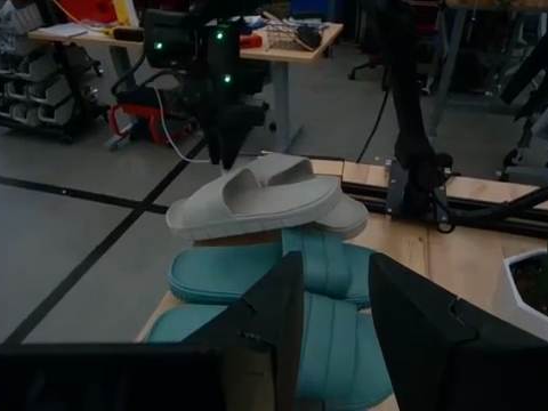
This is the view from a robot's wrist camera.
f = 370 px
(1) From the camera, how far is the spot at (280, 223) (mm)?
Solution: Approximately 457 mm.
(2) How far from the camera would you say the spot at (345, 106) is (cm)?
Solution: Approximately 314.9 cm.
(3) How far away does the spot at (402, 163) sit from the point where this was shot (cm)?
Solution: Approximately 69.0 cm.
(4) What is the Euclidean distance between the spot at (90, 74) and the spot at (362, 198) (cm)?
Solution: Approximately 315.3 cm.
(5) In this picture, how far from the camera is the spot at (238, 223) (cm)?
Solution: Approximately 47.5 cm.
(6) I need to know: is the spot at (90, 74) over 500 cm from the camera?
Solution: No.
